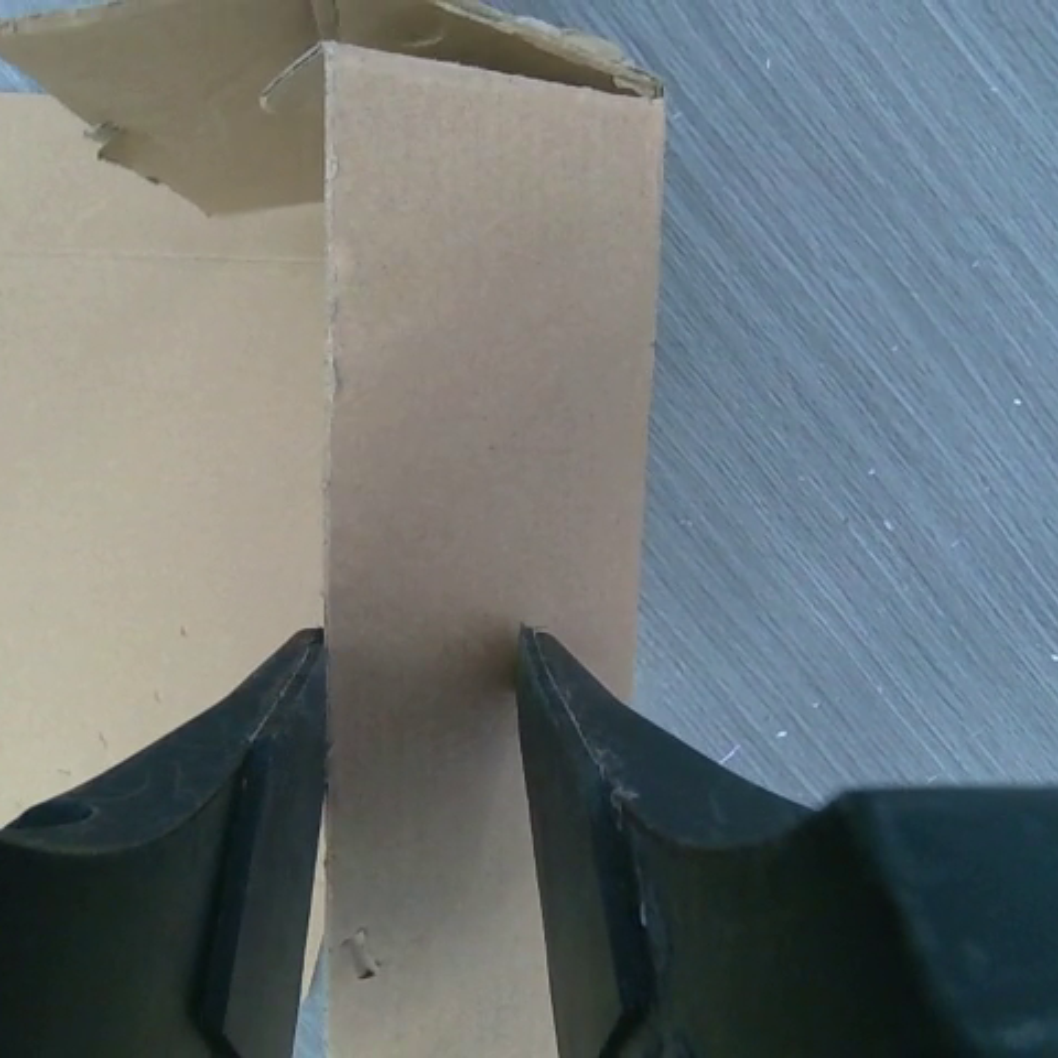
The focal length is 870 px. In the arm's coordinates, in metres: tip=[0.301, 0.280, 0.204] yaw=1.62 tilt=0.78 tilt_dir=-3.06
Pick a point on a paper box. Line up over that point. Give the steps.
Paper box: pixel (117, 430)
Where the gripper would land: (418, 642)
Offset right in the picture ≈ -0.126 m
Offset up in the picture ≈ 0.042 m
Picture right, in the arm's axes = (cos(yaw), sin(yaw)) = (cos(1.62), sin(1.62)) = (-0.049, 0.999)
Picture up, in the arm's axes = (-sin(yaw), cos(yaw)) = (-0.999, -0.049)
Move = offset right × picture right + offset up × picture up = -0.126 × (-0.049, 0.999) + 0.042 × (-0.999, -0.049) = (-0.036, -0.128) m
New position = tip + move = (0.301, 0.280) + (-0.036, -0.128) = (0.265, 0.152) m
Distance to move = √((-0.036)² + (-0.128)²) = 0.133 m
Already lined up (within 0.02 m)? 0.133 ≥ 0.02, so no
